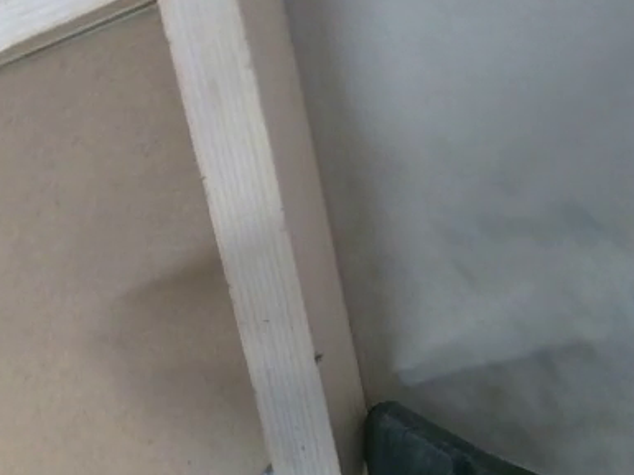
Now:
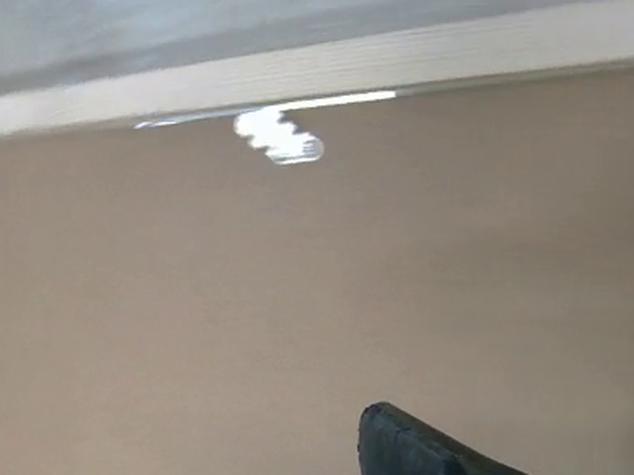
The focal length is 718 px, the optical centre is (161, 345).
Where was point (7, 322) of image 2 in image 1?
out of view
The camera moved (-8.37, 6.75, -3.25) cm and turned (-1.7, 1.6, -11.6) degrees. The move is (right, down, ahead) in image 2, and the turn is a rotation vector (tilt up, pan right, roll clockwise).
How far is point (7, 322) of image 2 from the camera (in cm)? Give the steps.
Same point in image 1: out of view, so can't triangulate
Depth ≈ 33.0 cm
